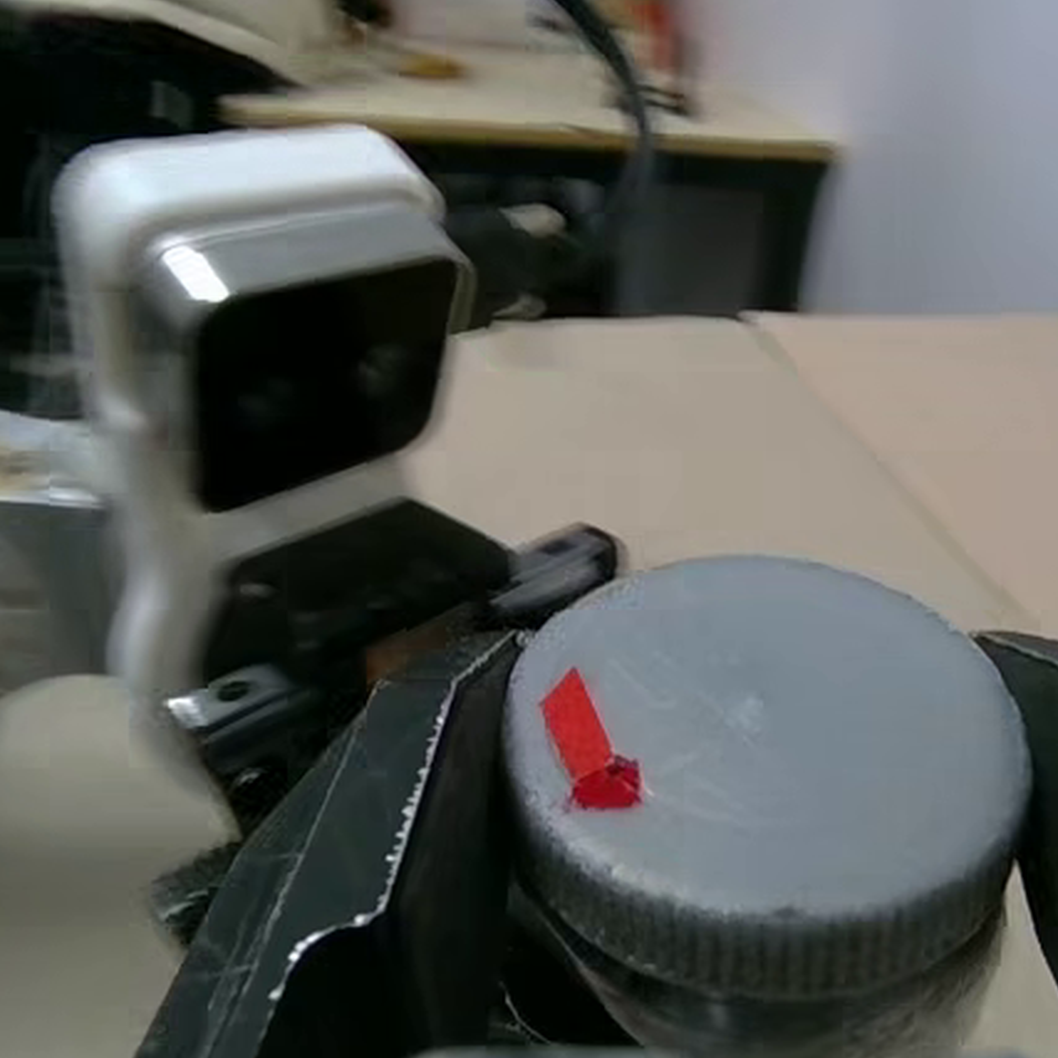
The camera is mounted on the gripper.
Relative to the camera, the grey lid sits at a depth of 8.3 cm.
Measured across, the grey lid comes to 4.3 cm.
